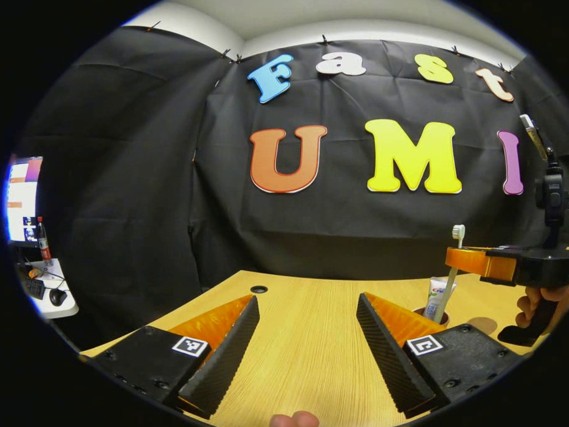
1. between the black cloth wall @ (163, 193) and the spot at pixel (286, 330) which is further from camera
the black cloth wall @ (163, 193)
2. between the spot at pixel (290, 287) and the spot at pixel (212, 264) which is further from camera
the spot at pixel (212, 264)
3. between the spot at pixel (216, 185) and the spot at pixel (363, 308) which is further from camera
the spot at pixel (216, 185)
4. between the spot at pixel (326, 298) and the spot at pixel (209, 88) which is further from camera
the spot at pixel (209, 88)
